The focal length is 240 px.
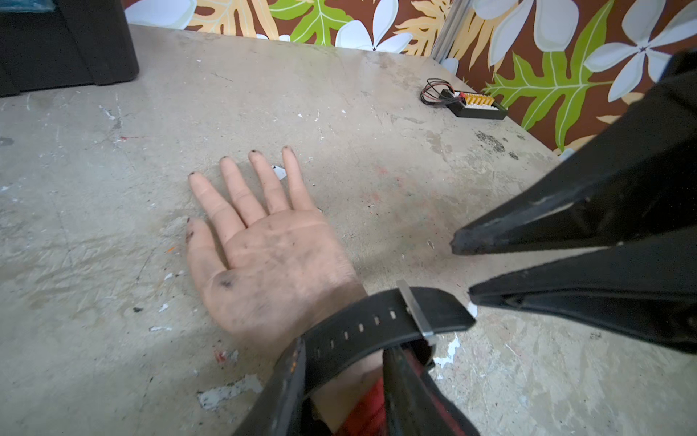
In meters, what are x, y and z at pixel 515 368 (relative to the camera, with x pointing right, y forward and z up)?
(0.135, 0.195, -0.116)

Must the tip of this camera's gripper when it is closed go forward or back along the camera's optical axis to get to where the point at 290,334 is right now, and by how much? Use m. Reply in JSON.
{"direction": "forward", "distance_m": 0.027}

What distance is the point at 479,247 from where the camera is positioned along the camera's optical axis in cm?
11.5

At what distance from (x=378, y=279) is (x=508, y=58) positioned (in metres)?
0.67

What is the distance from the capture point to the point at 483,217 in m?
0.11

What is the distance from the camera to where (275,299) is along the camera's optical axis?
0.13 m

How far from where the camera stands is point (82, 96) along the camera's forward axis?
0.800ft

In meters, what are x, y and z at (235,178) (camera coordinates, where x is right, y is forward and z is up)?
(-0.089, 0.197, 0.026)

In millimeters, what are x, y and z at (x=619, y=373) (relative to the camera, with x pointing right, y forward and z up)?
(246, 219, -134)

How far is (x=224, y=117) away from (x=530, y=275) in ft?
1.03

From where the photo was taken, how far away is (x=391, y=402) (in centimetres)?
8.0

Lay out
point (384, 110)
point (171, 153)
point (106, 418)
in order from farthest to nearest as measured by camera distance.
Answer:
point (384, 110) > point (171, 153) > point (106, 418)

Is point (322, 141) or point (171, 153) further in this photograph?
point (322, 141)

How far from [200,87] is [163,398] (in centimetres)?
30.9

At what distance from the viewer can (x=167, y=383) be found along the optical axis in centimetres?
13.5

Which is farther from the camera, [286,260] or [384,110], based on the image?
[384,110]

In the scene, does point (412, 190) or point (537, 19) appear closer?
point (412, 190)

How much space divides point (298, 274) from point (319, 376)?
6.1 centimetres

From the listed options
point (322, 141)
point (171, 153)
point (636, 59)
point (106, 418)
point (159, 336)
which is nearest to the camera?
point (106, 418)

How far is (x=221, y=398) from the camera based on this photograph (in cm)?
13.7

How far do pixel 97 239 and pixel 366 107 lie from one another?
0.35m

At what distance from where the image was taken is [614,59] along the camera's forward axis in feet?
1.47

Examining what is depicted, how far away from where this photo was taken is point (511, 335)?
21.2cm

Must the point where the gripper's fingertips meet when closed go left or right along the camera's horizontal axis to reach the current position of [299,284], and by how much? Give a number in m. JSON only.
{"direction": "left", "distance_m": 0.026}

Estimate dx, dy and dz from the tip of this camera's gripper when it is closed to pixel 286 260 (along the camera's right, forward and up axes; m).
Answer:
(-0.036, 0.052, 0.024)

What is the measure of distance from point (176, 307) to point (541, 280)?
0.20 m

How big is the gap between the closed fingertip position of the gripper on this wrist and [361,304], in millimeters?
18
